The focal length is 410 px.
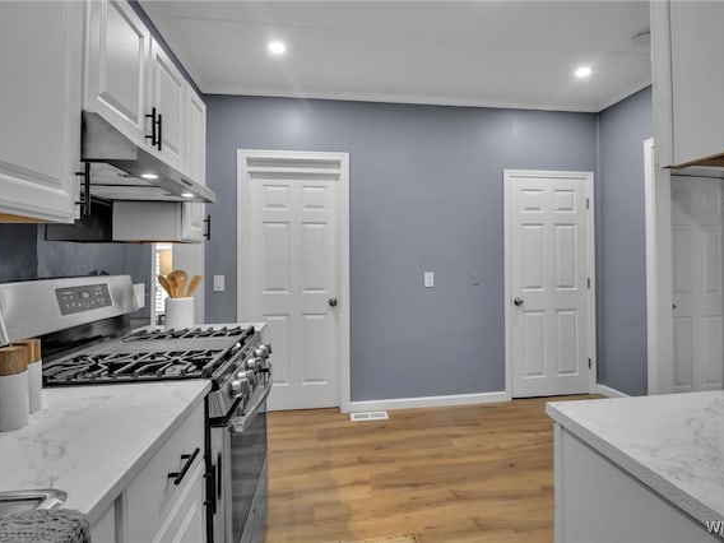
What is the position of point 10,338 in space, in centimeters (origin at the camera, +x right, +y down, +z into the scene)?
(-106, 20, 127)

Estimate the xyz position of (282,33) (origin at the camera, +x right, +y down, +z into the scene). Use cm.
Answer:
(-50, -150, 259)

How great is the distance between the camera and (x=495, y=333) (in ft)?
11.8

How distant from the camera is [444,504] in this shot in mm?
2083

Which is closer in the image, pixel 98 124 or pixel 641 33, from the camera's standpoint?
pixel 98 124

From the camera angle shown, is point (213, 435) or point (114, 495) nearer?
point (114, 495)

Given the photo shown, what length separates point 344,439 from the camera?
9.46ft

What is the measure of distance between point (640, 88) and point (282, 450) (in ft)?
12.7

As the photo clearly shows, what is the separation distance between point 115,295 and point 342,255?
178 centimetres

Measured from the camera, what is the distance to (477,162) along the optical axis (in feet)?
11.7

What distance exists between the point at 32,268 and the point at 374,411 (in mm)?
2593

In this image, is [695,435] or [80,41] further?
[80,41]

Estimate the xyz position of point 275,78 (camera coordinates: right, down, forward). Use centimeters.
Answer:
(-66, -148, 315)

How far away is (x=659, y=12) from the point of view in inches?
30.0

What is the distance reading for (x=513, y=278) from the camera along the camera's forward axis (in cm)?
360

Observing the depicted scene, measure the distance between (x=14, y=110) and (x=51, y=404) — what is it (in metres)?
0.70

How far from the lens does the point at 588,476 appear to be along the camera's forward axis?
0.93 metres

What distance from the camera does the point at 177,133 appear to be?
201 centimetres

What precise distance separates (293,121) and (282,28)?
899mm

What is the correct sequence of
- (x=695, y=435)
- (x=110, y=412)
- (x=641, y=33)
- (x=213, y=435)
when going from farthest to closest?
(x=641, y=33) > (x=213, y=435) > (x=110, y=412) > (x=695, y=435)

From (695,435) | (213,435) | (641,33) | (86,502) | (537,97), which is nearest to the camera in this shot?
(86,502)

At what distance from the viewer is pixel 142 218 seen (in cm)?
203

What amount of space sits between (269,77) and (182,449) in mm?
2866
